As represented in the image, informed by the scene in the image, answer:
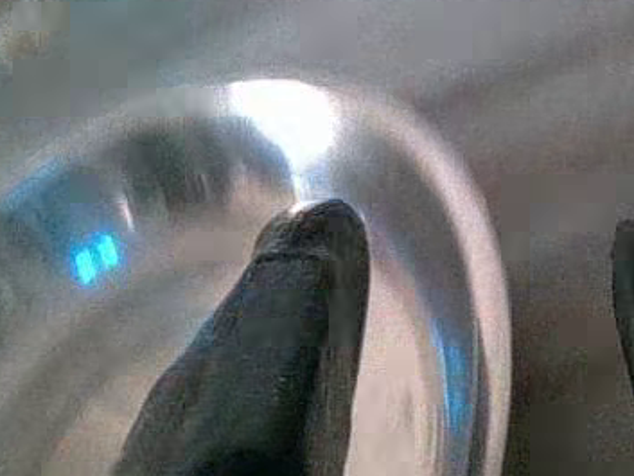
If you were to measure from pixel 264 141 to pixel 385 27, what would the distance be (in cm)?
4.9

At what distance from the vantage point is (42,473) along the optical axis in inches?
7.42

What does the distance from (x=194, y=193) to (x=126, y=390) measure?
0.051 m

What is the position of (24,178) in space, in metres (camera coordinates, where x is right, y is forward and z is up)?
(-0.075, 0.200, 0.016)

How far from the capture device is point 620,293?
90 millimetres

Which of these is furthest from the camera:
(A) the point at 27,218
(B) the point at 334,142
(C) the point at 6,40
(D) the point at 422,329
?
(C) the point at 6,40

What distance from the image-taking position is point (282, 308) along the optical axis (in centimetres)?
7.3

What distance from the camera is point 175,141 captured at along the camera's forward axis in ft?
0.627

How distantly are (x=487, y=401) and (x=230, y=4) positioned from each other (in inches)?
8.12

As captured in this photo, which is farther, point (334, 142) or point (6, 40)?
point (6, 40)

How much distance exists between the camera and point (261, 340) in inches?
2.71

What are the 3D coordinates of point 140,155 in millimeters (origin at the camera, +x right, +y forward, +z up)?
(-45, 194, 22)

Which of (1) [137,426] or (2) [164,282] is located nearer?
(1) [137,426]

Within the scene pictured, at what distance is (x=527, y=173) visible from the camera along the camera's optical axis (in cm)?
13.8

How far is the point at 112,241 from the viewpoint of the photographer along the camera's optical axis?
20.1 cm

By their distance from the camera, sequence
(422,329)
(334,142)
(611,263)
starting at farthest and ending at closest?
(334,142)
(422,329)
(611,263)

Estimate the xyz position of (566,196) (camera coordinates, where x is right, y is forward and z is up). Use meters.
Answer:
(0.046, 0.130, 0.008)

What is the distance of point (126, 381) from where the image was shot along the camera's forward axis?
7.43 inches

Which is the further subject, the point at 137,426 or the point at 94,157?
the point at 94,157

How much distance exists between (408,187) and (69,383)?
0.347 ft

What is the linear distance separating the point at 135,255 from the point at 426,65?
90 mm

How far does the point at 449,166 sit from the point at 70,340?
11.4 centimetres

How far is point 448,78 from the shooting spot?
6.65 inches
